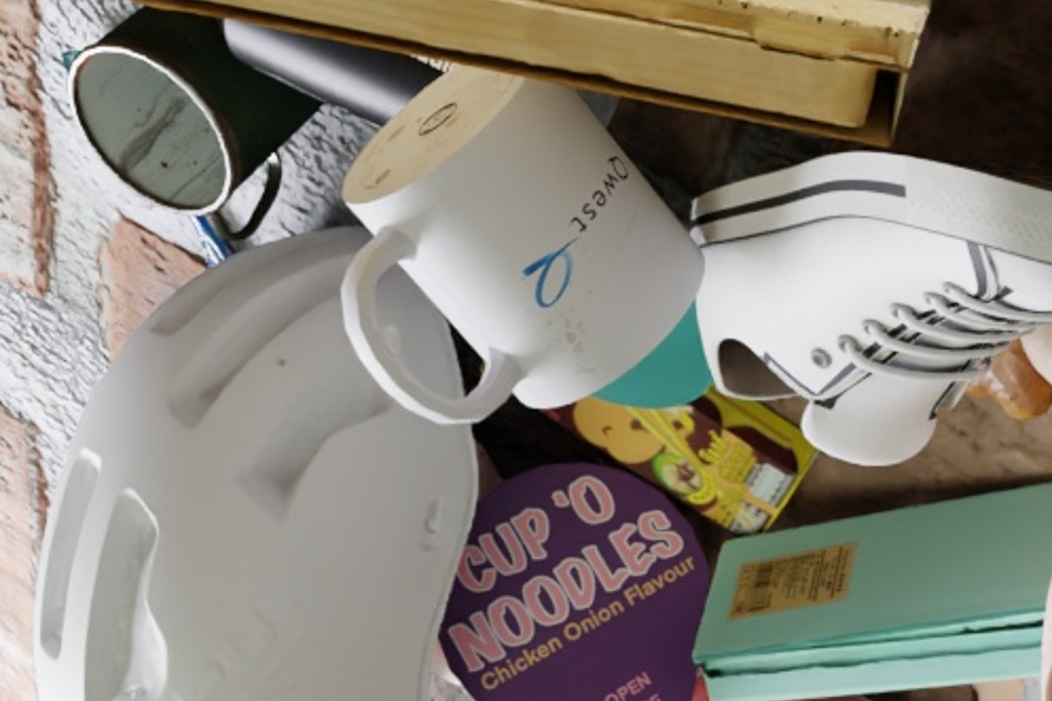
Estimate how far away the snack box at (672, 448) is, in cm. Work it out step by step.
Edge pixels: (497, 415), (795, 495)
True size parallel to the image plane: about 13.6 cm
Apparent size = sqrt((795 - 497)^2 + (495 - 415)^2) = 309 px
Focal length: about 1940 px
Distance from the camera = focal length * true size / apparent size = 1940 * 13.6 / 309 = 85.4 cm
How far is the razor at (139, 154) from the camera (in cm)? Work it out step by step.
Edge pixels: (64, 54), (233, 251)
True size parallel to the image plane: about 12.4 cm
Apparent size = sqrt((233 - 64)^2 + (251 - 54)^2) = 260 px
Distance from the camera = focal length * true size / apparent size = 1940 * 12.4 / 260 = 92.5 cm
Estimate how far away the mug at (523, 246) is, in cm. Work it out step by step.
Edge pixels: (347, 266), (704, 266)
True size parallel to the image plane: about 12.1 cm
Apparent size = 704 - 347 = 357 px
Distance from the camera = focal length * true size / apparent size = 1940 * 12.1 / 357 = 65.8 cm
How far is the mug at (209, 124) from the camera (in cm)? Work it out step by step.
Edge pixels: (109, 30), (258, 171)
True size parallel to the image plane: about 8.8 cm
Apparent size = sqrt((258 - 109)^2 + (171 - 30)^2) = 205 px
Distance from the camera = focal length * true size / apparent size = 1940 * 8.8 / 205 = 83.3 cm
